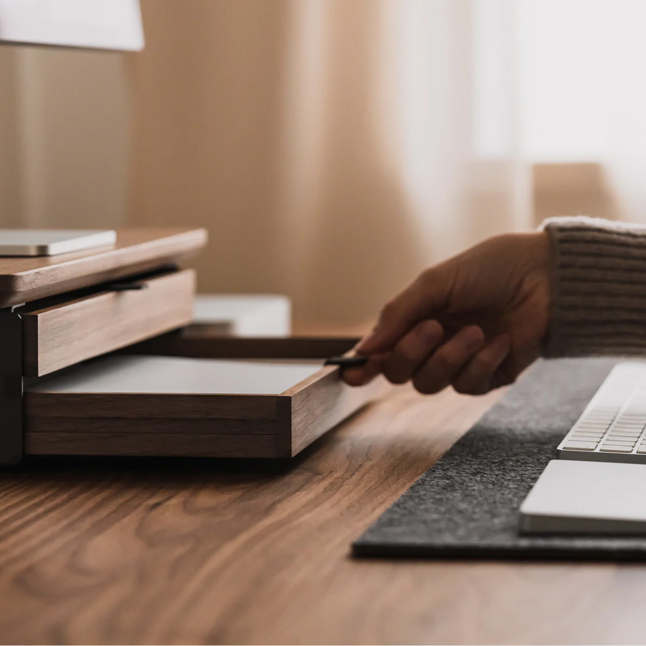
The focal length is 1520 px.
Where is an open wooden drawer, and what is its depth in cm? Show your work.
Location: (195, 400)
Opposite edges: (27, 413), (386, 385)
Apparent size = sqrt((386 - 27)^2 + (413 - 385)^2) = 360 px
Physical size: about 20.5 cm
Distance from the camera = focal length * physical size / apparent size = 1520 * 20.5 / 360 = 86.6 cm
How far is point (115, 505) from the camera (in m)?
0.813
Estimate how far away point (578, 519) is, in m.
0.728
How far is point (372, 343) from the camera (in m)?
1.013
